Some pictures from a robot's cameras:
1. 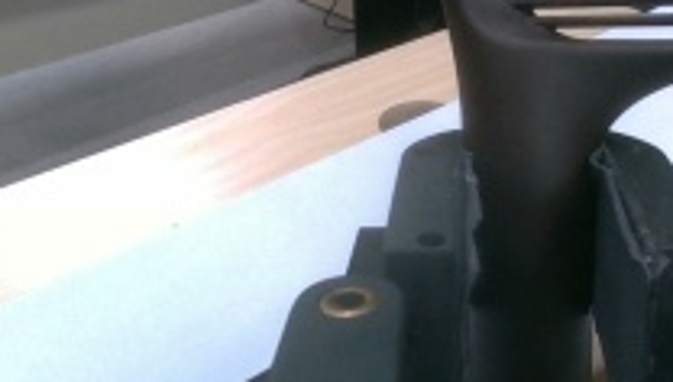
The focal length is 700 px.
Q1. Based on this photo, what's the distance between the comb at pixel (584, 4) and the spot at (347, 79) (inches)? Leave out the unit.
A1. 13.6

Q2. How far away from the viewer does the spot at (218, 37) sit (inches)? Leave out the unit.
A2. 76.6

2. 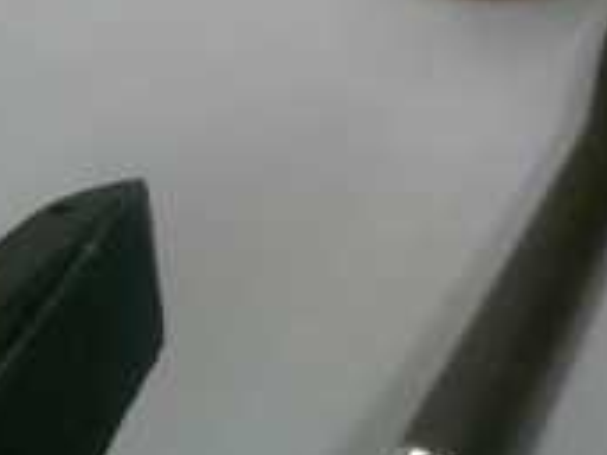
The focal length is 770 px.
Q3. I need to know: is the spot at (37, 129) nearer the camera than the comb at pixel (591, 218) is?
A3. no

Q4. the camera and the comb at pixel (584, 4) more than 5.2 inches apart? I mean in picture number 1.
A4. no

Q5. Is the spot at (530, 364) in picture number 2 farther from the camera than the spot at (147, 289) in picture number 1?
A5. no

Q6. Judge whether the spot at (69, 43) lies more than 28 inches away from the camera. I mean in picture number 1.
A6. yes

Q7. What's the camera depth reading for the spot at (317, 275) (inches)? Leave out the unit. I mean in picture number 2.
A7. 7.2

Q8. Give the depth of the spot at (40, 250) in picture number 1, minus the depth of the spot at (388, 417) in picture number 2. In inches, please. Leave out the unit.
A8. 5.7

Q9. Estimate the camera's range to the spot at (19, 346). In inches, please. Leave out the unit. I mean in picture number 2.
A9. 2.8

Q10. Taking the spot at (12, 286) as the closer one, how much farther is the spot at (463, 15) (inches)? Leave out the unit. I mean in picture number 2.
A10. 6.2

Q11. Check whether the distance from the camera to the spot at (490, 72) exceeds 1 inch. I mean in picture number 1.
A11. yes

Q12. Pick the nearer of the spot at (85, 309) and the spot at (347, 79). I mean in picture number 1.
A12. spot at (85, 309)

